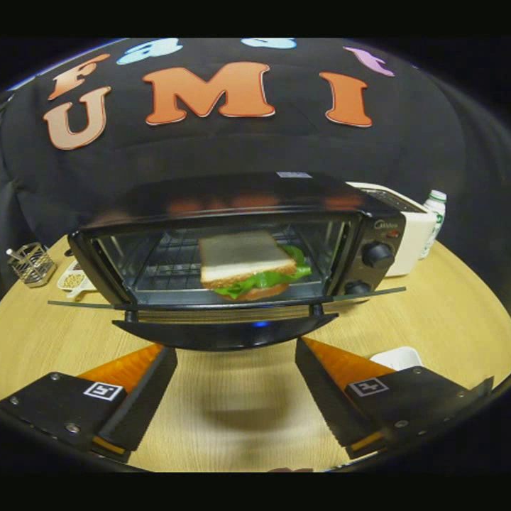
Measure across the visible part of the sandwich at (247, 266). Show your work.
Real size ≈ 13.0 cm
Endpoints: (201, 271), (305, 260)
Apparent size = √((305 - 201)² + (271 - 260)²) = 105 px
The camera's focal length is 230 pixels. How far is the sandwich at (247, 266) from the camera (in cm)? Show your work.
Distance = focal length · real size / apparent size = 230 · 13.0 / 105 = 28.5 cm
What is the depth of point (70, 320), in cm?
34.6
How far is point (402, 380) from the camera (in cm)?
7.2
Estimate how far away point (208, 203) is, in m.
0.242
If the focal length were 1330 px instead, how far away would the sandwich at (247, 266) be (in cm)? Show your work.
Distance = focal length · real size / apparent size = 1330 · 13.0 / 105 = 164.7 cm
